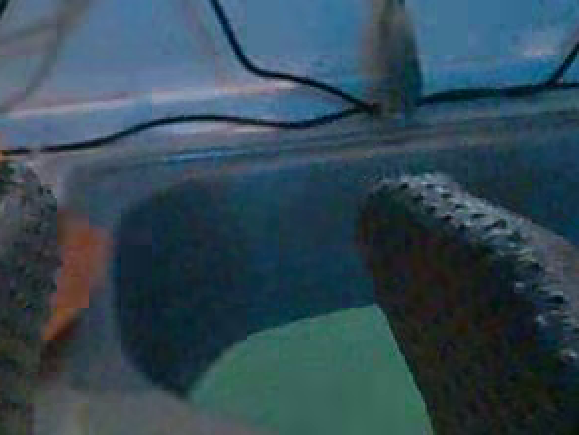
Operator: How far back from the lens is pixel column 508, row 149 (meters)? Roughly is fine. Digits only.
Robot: 0.64
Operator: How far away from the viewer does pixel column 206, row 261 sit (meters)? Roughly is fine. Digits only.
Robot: 0.60
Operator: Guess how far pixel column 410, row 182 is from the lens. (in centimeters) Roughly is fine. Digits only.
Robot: 11
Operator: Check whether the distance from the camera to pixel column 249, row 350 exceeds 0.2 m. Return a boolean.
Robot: True
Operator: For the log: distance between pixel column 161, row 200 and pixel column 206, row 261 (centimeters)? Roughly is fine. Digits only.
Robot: 6
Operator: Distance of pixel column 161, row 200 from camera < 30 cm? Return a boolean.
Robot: False
